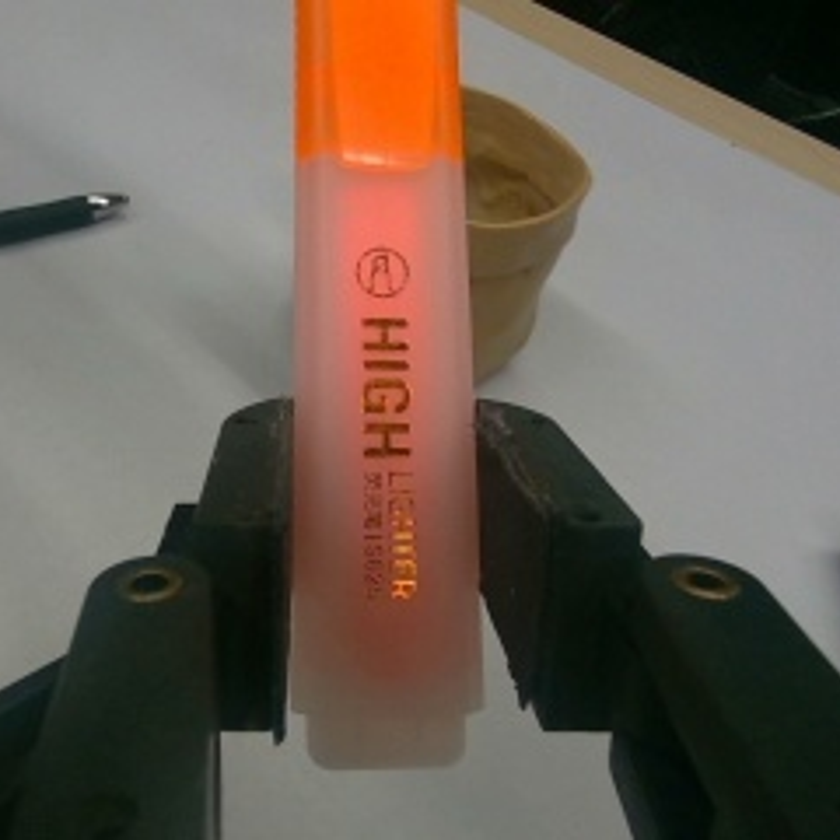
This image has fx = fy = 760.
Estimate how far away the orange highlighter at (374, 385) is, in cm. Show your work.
True span ≈ 2.0 cm
Edge pixels: (295, 385), (470, 385)
Span in the image = 470 - 295 = 175 px
Depth = focal length · true span / span in the image = 760 · 2.0 / 175 = 8.7 cm
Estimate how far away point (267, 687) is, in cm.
7.2
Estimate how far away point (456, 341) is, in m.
0.086
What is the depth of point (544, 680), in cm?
7.6
